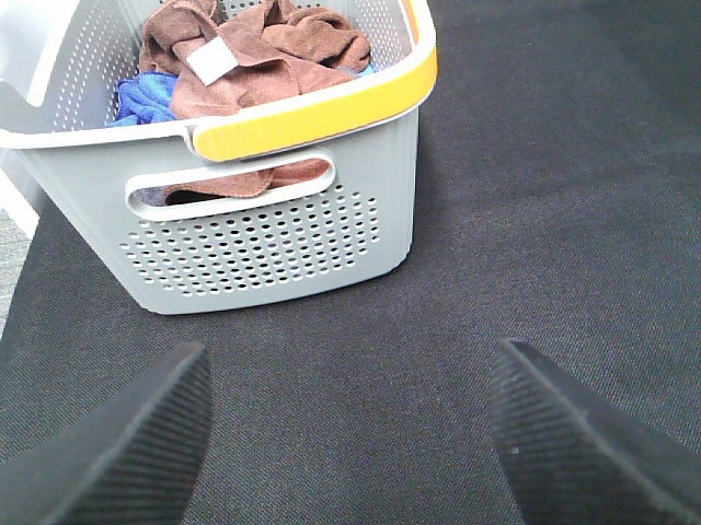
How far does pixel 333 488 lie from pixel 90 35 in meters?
0.41

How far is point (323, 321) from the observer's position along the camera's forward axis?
0.42 meters

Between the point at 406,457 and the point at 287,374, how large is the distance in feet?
0.33

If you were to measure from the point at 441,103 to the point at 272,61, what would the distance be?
0.679 ft

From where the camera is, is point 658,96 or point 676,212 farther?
point 658,96

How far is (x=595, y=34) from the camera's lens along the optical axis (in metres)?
0.63

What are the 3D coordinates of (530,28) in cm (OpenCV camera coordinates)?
(21.8, -25.1, 65.3)

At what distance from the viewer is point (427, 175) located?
0.51m

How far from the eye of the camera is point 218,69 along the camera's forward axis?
0.45m

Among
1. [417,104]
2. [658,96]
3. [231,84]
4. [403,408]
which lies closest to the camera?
[417,104]

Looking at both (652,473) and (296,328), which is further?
(296,328)

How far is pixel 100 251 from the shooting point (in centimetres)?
36.5

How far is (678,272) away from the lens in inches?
16.42

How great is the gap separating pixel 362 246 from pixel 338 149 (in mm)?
101

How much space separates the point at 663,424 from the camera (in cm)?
34.7

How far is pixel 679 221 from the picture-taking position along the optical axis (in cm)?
44.8

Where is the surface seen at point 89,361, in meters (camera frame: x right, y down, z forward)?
(-0.196, 0.093, 0.413)

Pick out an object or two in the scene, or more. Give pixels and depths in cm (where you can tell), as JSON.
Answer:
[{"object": "basket", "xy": [273, 257], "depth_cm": 38.3}, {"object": "towel", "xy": [295, 66]}]
